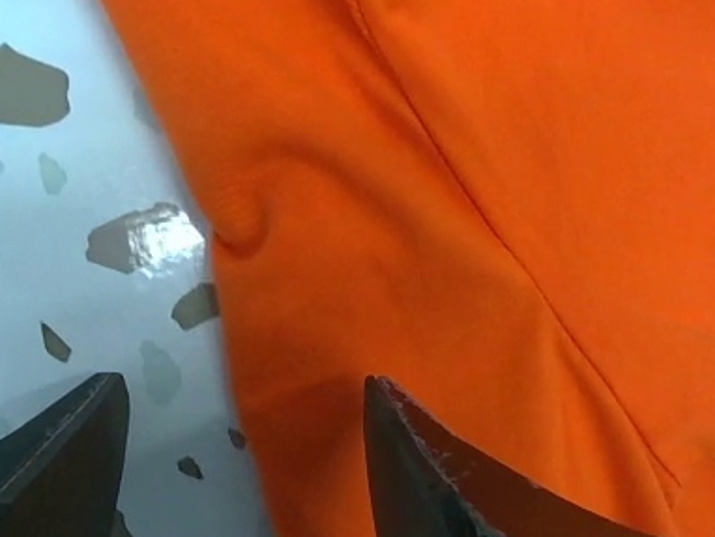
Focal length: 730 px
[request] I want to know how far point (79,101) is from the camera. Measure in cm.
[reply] Roughly 15 centimeters.
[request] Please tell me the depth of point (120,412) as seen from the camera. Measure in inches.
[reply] Roughly 5 inches.
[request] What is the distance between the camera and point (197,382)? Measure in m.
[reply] Roughly 0.15 meters.
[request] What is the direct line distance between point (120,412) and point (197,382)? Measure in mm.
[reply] Roughly 20 millimeters.
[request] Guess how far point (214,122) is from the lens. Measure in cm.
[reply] Roughly 14 centimeters.
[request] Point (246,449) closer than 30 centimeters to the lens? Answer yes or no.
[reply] Yes.
